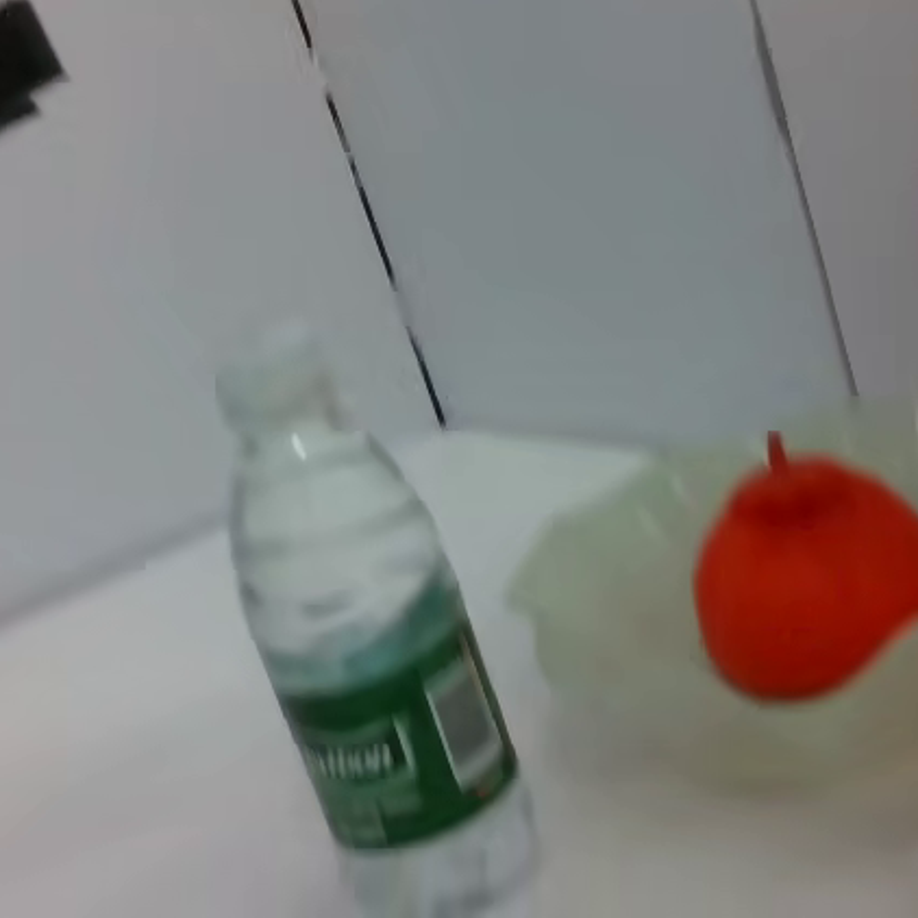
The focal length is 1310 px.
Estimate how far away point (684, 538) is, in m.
0.510
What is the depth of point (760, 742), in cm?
37.7
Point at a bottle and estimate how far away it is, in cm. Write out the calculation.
Location: (375, 679)
Edges: (266, 668), (461, 593)
Size in the image = sqrt((461 - 266)**2 + (668 - 593)**2) = 209 px
Real size ~ 5.9 cm
Depth = focal length * real size / size in the image = 1310 * 5.9 / 209 = 37.0 cm
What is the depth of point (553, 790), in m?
0.433
